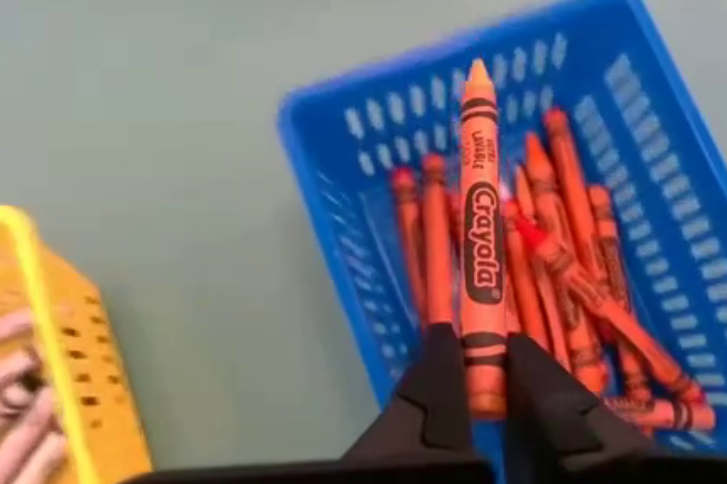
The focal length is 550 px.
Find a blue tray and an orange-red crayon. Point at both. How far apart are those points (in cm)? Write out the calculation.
Blue tray: pixel (577, 58), depth ≈ 17.5 cm
Orange-red crayon: pixel (569, 272), depth ≈ 17.8 cm
Difference in the image plane ≈ 6.9 cm
Depth difference = 17.8 - 17.5 = 0.3 cm
Distance = √(difference in the image plane² + depth difference²) = √(6.9² + 0.3²) = 6.9 cm
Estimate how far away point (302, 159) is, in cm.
15.0
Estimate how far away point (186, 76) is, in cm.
21.5
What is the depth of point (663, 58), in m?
0.149
